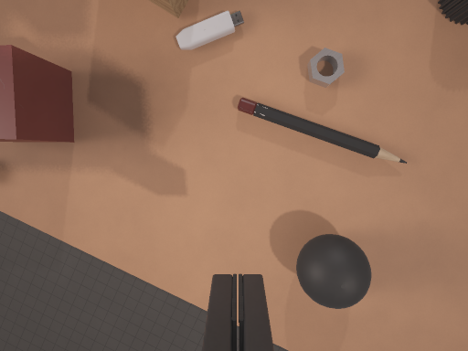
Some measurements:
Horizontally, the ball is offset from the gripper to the right.
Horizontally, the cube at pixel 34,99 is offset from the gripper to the left.
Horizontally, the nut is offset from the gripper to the right.
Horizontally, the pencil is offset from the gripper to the right.
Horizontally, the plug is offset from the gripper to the left.
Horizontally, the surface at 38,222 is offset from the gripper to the left.
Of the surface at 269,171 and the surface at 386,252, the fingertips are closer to the surface at 269,171.
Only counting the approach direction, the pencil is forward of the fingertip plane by 8.1 centimetres.
